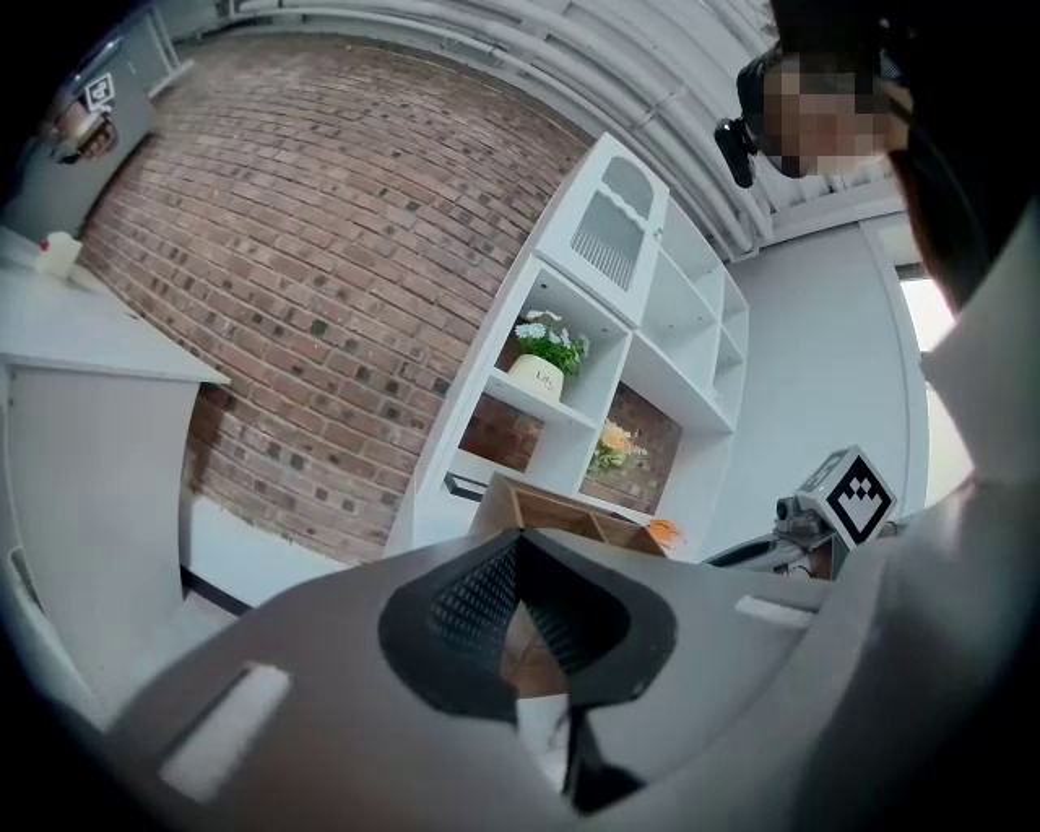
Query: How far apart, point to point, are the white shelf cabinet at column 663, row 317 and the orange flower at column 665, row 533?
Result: 84.4 centimetres
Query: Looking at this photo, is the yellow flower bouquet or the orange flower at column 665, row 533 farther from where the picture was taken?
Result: The orange flower
